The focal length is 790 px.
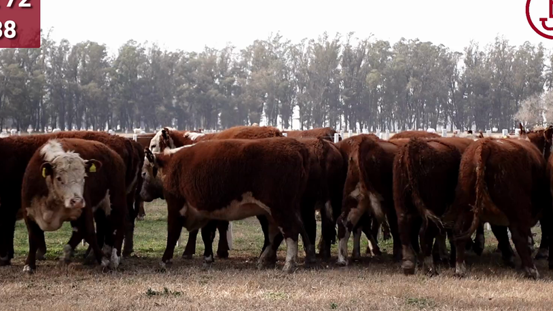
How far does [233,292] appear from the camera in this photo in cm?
835

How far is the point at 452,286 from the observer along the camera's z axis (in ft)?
28.3

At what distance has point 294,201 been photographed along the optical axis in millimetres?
10348

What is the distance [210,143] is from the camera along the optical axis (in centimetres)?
1077

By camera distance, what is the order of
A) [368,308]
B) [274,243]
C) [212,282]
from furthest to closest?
[274,243]
[212,282]
[368,308]

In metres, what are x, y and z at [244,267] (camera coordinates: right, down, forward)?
(-0.43, 1.51, 10.58)

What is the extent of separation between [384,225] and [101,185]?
4.70 meters

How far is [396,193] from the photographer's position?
32.7ft

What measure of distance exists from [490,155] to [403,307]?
2893mm

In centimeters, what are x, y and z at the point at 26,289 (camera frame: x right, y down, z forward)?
(-277, 149, 869)

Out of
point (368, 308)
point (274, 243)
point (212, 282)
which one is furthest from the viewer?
point (274, 243)

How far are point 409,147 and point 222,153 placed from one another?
8.04ft

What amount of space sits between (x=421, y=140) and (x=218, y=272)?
3.15 meters

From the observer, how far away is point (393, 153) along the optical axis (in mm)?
10674

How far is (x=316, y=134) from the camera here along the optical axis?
16694 millimetres

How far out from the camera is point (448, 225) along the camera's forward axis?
10.3 meters

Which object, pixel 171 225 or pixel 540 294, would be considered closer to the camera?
pixel 540 294

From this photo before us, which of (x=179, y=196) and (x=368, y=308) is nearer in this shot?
(x=368, y=308)

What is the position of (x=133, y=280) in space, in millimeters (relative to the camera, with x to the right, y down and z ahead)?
(-1693, 1476, 9290)

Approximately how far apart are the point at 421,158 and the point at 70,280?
4575 mm

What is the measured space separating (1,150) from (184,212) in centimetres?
282

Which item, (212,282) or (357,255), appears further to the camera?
(357,255)

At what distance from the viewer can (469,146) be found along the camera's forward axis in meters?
10.0
